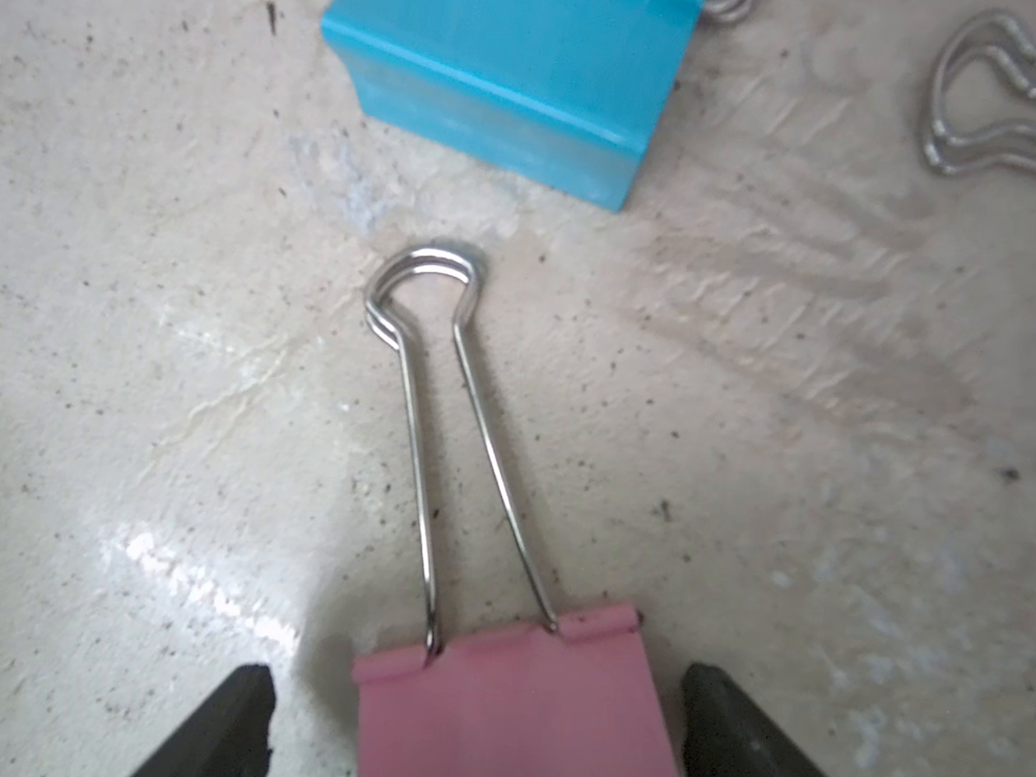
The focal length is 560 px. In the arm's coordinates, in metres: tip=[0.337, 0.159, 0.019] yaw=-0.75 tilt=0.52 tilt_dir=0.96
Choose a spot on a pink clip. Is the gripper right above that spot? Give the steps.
Pink clip: pixel (515, 751)
Where the gripper would land: (479, 705)
Offset right in the image: about 0.006 m
Offset up in the image: about -0.002 m
Image right, in the arm's axes = (cos(yaw), sin(yaw)) = (cos(-0.75), sin(-0.75)) = (0.732, -0.682)
Image up, in the arm's axes = (-sin(yaw), cos(yaw)) = (0.682, 0.732)
Move = offset right * image right + offset up * image up = 0.006 * (0.732, -0.682) + (-0.002) * (0.682, 0.732) = (0.003, -0.006) m
New position = tip + move = (0.337, 0.159) + (0.003, -0.006) = (0.340, 0.153) m
Length of the move = sqrt(0.003^2 + (-0.006)^2) = 0.007 m
Lined up (within 0.02 m)? 0.007 < 0.02, so yes
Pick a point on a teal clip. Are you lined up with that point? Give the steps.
Teal clip: pixel (510, 48)
Where the gripper would land: (479, 705)
Offset right in the image: about 0.006 m
Offset up in the image: about 0.097 m
Image right, in the arm's axes = (cos(yaw), sin(yaw)) = (cos(-0.75), sin(-0.75)) = (0.732, -0.682)
Image up, in the arm's axes = (-sin(yaw), cos(yaw)) = (0.682, 0.732)
Move = offset right * image right + offset up * image up = 0.006 * (0.732, -0.682) + 0.097 * (0.682, 0.732) = (0.071, 0.067) m
New position = tip + move = (0.337, 0.159) + (0.071, 0.067) = (0.408, 0.226) m
Length of the move = sqrt(0.071^2 + 0.067^2) = 0.098 m
Lined up (within 0.02 m)? 0.098 >= 0.02, so no
